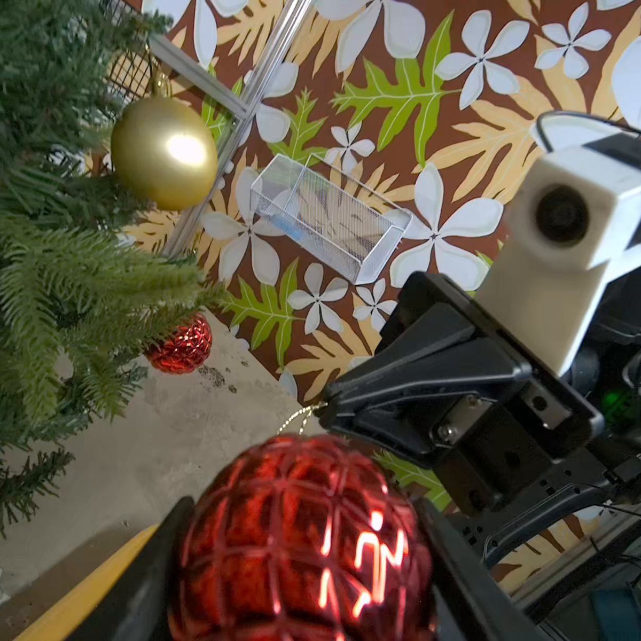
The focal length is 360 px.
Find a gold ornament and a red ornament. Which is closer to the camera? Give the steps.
Gold ornament: at (164, 153), depth ≈ 19.1 cm
Red ornament: at (297, 554), depth ≈ 6.0 cm
Depths: 6.0 < 19.1
Closer to the camera: red ornament
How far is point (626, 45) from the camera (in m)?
0.55
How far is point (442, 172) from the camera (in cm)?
66.9
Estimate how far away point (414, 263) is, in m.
0.70
